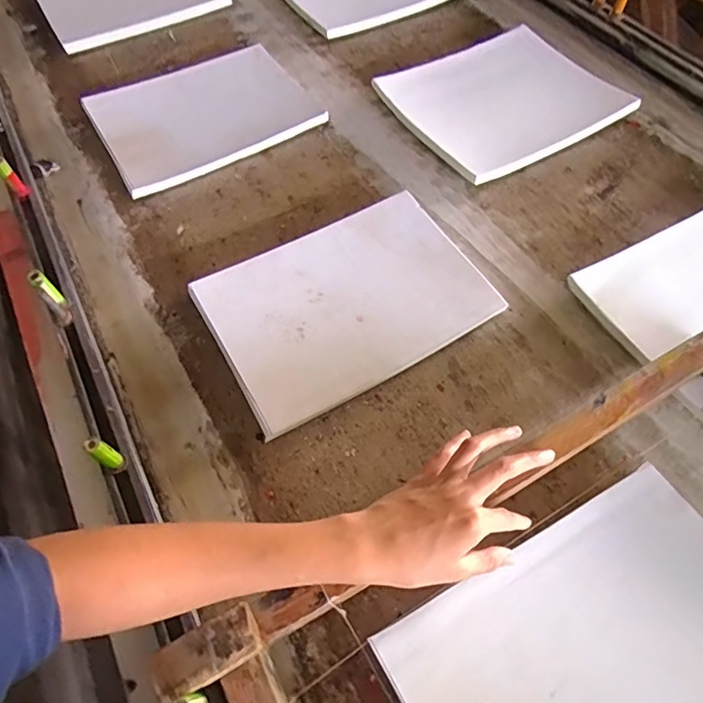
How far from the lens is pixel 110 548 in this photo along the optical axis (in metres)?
0.31

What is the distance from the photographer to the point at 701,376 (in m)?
0.48

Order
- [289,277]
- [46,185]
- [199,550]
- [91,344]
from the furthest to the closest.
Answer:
1. [46,185]
2. [289,277]
3. [91,344]
4. [199,550]

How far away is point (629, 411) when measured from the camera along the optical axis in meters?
0.42

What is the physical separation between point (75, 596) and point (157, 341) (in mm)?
283

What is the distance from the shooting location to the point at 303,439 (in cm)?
46.8

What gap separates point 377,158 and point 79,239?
1.238 ft

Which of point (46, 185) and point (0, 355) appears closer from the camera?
point (46, 185)

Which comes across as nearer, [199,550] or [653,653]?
[199,550]

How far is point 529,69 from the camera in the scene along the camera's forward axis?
71.9 centimetres

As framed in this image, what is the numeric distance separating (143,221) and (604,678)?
62.4 centimetres

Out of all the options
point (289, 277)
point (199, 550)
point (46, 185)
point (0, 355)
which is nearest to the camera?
point (199, 550)

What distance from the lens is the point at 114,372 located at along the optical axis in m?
0.51

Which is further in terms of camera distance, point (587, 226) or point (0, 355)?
point (0, 355)

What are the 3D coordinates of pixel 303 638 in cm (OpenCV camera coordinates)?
(-3.7, 21.8, 38.8)

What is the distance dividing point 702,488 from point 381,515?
0.949 feet

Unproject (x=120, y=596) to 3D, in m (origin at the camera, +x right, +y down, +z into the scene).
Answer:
(-0.133, 0.141, 0.294)

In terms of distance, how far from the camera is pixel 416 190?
2.082 ft

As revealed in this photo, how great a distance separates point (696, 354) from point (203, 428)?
448 mm

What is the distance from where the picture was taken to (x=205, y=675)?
324mm

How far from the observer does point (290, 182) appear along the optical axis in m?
0.64

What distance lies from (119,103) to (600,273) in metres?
0.66

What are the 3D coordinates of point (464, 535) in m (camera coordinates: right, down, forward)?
(0.076, 0.125, 0.347)
